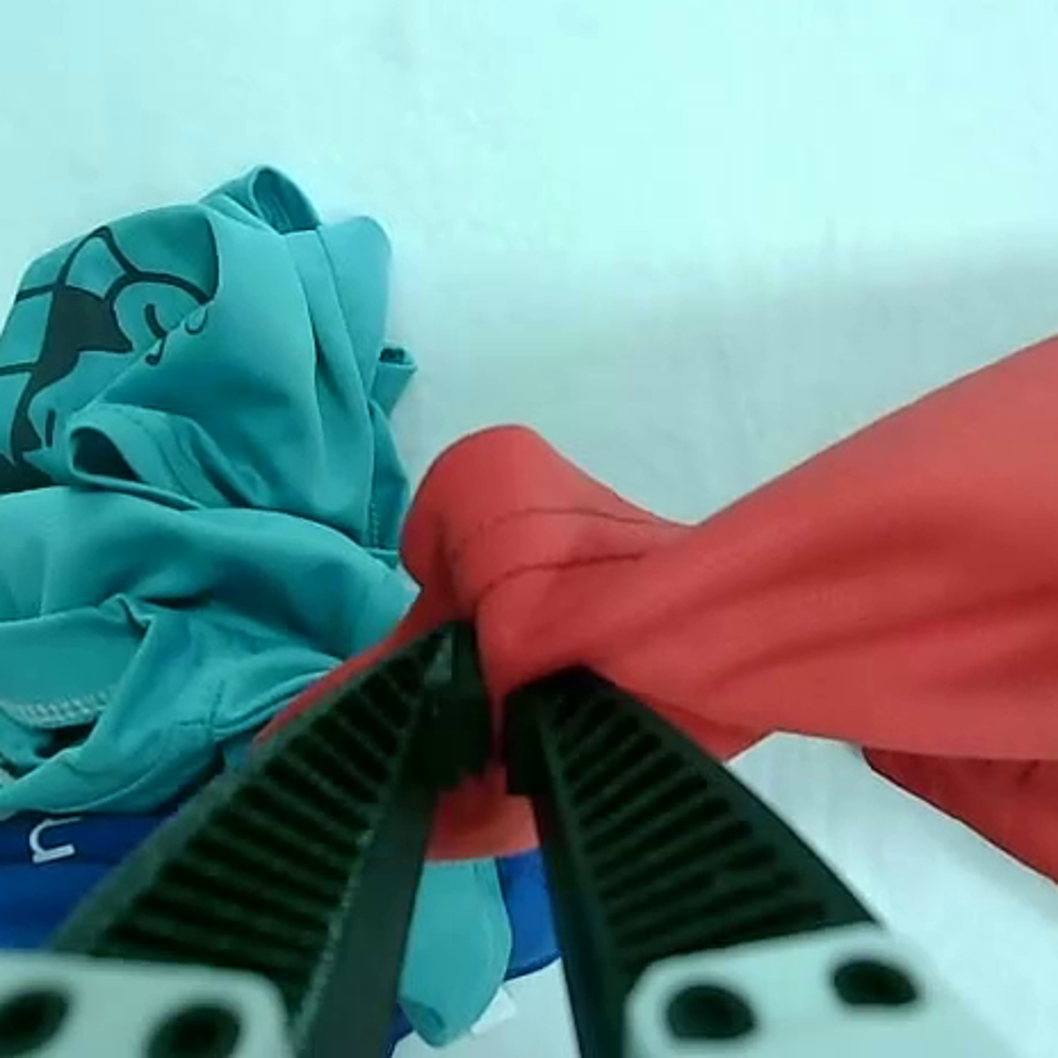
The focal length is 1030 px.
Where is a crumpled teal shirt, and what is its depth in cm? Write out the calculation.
Position in the image: (158, 511)
Edge pixels: (31, 811), (324, 223)
Size in the image = sqrt((324 - 31)^2 + (811 - 223)^2) = 657 px
True size: about 15.7 cm
Depth = focal length * true size / size in the image = 1030 * 15.7 / 657 = 24.6 cm
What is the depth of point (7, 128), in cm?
32.5
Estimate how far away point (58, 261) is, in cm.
26.8
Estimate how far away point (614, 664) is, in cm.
13.2
